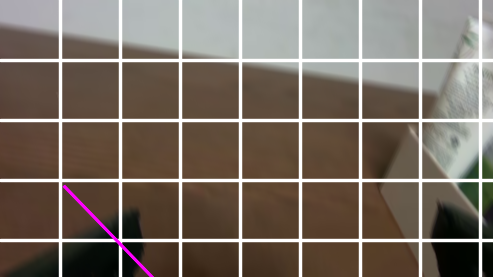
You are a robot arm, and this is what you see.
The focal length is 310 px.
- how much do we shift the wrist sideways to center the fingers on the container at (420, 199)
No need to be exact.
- Right: 13 cm.
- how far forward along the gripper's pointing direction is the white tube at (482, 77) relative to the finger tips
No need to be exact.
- 17 cm.
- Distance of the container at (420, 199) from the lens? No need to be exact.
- 28 cm.
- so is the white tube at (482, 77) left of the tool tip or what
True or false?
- False.
